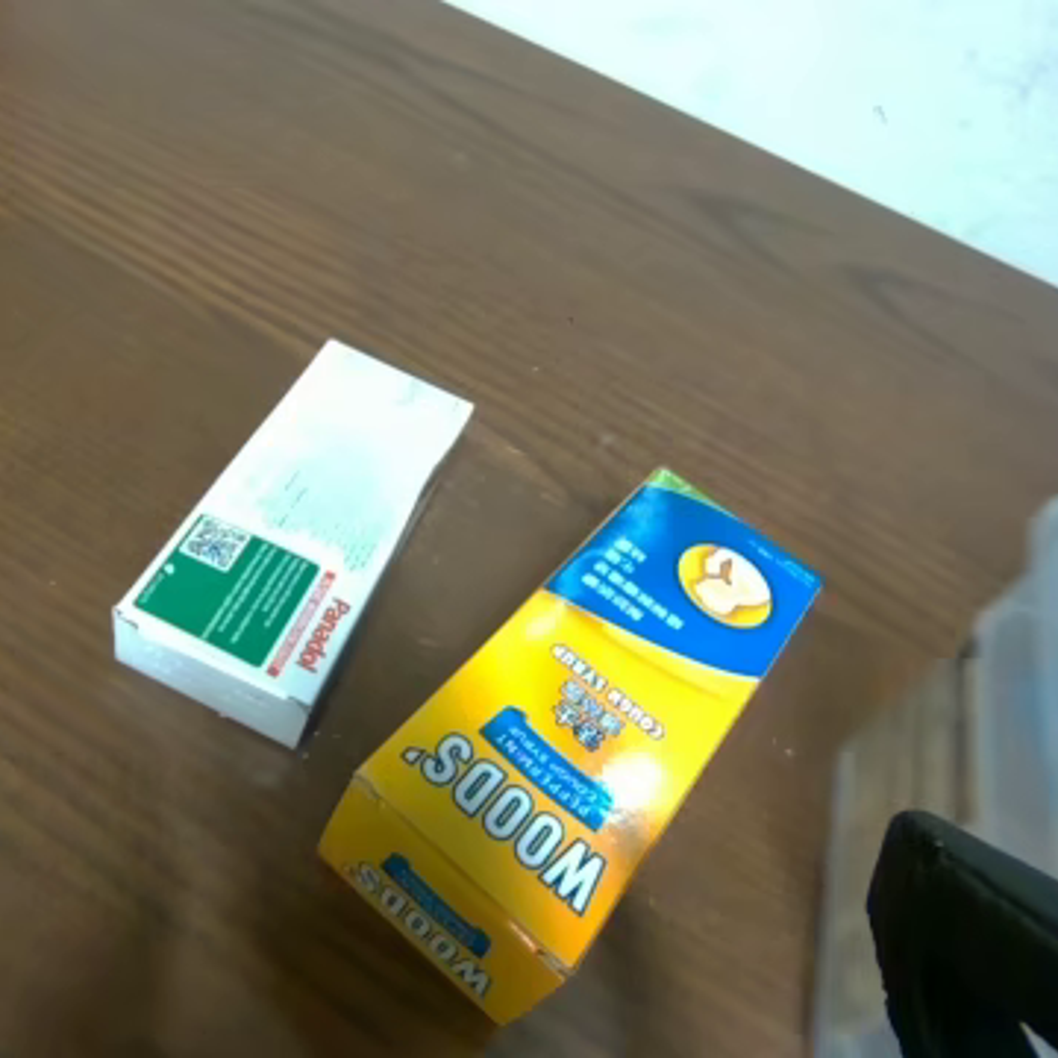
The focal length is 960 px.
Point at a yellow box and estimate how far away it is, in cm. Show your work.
Location: (512, 803)
Edge pixels: (488, 645), (672, 814)
Size in pixels = √((672 - 488)² + (814 - 645)²) = 250 px
True size ≈ 5.4 cm
Depth = focal length · true size / size in pixels = 960 · 5.4 / 250 = 20.7 cm
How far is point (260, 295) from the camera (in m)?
0.35
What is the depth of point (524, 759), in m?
0.20
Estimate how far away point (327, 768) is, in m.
0.24
